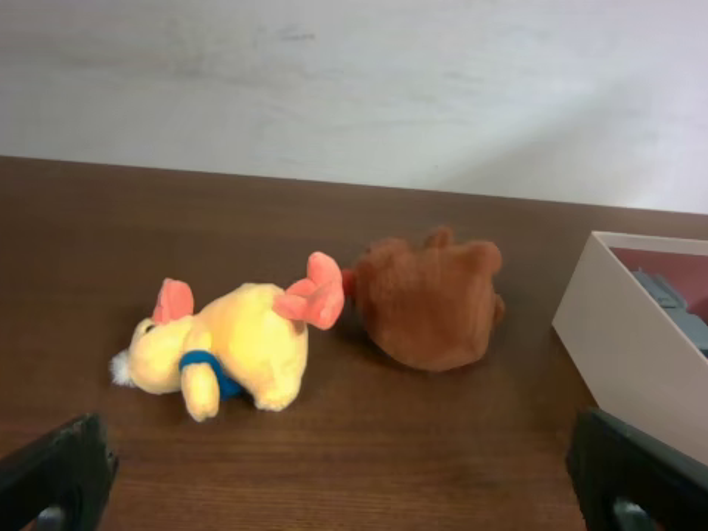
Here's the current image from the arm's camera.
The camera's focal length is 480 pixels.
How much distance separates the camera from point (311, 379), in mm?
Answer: 335 millimeters
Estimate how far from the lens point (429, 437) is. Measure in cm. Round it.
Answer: 30 centimeters
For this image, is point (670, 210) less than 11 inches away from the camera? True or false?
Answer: false
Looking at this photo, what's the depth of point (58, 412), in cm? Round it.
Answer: 29 centimeters
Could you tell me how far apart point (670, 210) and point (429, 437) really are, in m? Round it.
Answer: 0.57 meters
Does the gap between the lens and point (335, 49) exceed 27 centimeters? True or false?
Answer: true
